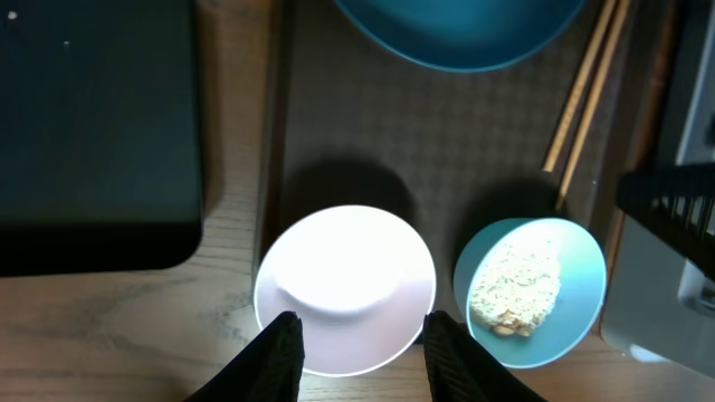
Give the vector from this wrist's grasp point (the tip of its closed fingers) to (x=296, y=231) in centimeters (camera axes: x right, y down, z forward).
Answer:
(-3.8, -1.6, 12.5)

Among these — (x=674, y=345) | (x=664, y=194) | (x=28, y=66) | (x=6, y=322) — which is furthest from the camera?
(x=674, y=345)

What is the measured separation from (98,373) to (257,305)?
144mm

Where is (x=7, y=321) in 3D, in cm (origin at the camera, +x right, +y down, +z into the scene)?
(-23.6, 8.0, 24.0)

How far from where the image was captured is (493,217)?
30.1cm

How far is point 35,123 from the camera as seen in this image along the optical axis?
221 mm

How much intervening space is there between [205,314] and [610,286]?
365mm

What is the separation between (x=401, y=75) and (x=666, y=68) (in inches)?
9.48

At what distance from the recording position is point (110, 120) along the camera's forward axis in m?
0.229

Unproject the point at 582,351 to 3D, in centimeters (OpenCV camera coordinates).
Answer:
(22.1, 14.8, 35.7)

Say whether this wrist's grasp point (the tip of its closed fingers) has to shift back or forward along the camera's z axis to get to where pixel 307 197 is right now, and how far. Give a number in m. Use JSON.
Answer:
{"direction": "forward", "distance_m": 0.170}

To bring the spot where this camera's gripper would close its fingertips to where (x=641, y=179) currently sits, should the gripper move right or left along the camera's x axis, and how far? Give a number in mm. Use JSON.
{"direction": "right", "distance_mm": 103}

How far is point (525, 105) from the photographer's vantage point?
28.9 centimetres

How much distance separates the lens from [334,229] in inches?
10.34

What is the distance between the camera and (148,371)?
26.7cm

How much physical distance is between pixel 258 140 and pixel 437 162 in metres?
0.134

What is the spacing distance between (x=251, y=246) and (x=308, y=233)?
0.153 feet

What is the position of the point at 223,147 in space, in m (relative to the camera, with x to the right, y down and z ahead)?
(-0.094, -0.037, 0.249)

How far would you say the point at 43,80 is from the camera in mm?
218

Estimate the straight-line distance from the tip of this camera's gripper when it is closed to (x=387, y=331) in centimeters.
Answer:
18.4

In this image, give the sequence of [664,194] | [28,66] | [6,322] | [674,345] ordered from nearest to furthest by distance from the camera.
[664,194] < [28,66] < [6,322] < [674,345]

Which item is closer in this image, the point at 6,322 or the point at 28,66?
the point at 28,66

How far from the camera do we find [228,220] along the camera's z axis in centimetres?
25.9

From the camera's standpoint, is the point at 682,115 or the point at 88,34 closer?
the point at 88,34

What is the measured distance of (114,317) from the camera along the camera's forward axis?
255mm

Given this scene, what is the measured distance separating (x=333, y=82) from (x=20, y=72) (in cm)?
18.8
